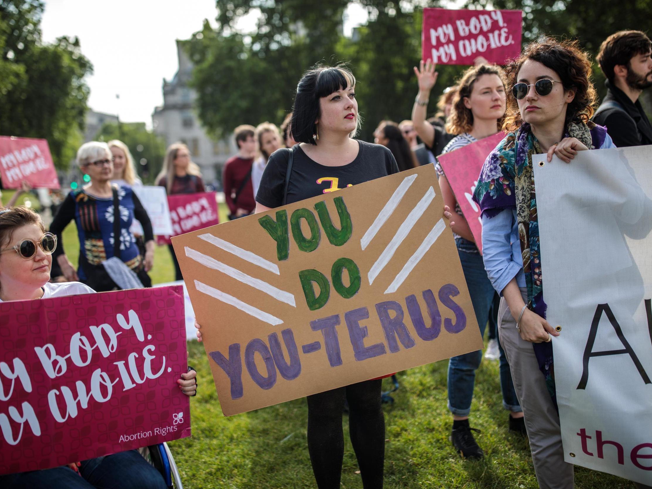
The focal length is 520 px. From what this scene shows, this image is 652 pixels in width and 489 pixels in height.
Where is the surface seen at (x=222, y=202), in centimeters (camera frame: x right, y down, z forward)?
(-801, -326, 3985)

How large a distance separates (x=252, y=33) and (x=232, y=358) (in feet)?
102

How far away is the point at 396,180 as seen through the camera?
2346mm

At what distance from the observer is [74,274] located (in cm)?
433

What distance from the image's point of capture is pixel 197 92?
1266 inches

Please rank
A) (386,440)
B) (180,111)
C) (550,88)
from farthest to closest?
(180,111), (386,440), (550,88)

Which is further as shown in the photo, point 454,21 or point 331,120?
point 454,21

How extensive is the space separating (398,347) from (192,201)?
5360mm

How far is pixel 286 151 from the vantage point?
8.20 feet

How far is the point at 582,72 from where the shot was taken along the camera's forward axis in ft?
6.83

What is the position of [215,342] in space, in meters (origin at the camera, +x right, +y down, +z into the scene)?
(-0.49, 0.43, 2.29)

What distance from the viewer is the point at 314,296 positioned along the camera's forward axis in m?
2.31

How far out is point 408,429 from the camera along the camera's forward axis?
356 centimetres

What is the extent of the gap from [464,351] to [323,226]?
86cm

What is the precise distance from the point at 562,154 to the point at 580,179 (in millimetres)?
125

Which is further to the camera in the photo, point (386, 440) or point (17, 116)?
point (17, 116)

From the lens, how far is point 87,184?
4.53 metres

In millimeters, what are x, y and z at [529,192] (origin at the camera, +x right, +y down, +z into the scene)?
(811, -206, 2064)

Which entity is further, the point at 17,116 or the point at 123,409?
the point at 17,116

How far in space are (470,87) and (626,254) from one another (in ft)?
5.50

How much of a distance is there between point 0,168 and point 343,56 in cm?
2404

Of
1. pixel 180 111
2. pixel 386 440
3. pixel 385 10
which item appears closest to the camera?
pixel 386 440

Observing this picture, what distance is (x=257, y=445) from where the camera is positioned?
11.7 ft
